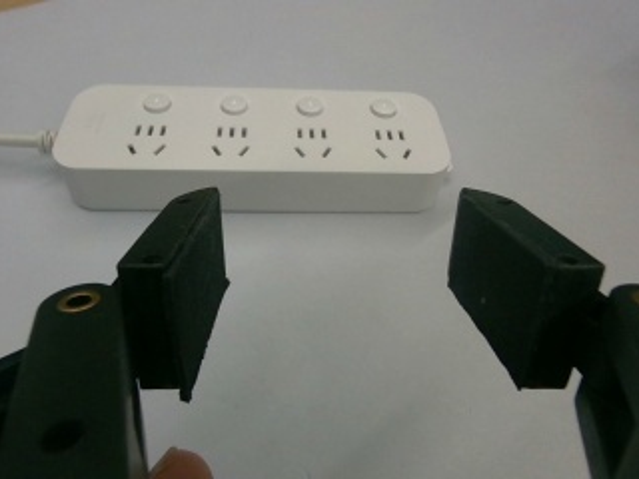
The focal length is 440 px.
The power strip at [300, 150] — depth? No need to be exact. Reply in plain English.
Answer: Maybe 225 mm.
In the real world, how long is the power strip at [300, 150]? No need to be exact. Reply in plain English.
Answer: I make the power strip at [300, 150] about 202 mm.
